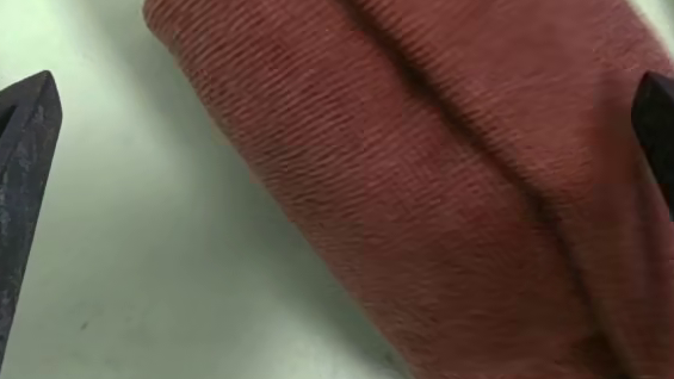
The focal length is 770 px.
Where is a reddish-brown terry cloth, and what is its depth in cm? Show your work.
Position in the image: (407, 37)
Edges: (339, 279), (651, 33)
Span in the image = √((651 - 339)² + (279 - 33)²) = 397 px
True span ≈ 7.3 cm
Depth = focal length × true span / span in the image = 770 × 7.3 / 397 = 14.2 cm
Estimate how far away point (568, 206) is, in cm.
13.1
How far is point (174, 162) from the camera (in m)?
0.17
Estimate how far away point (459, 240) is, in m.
0.13
